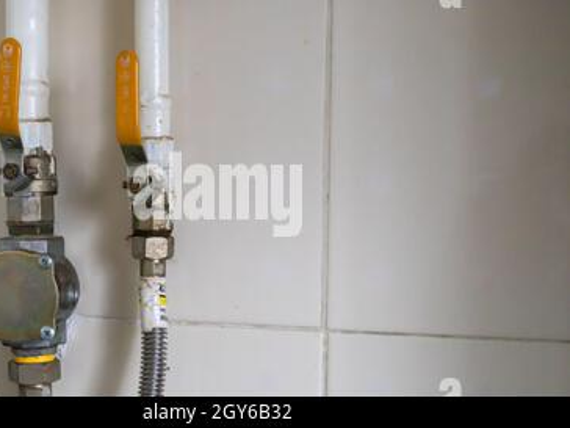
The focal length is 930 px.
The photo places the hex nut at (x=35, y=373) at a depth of 62 centimeters.
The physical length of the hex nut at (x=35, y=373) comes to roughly 3 centimeters.
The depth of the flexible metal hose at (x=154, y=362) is 61 centimeters.
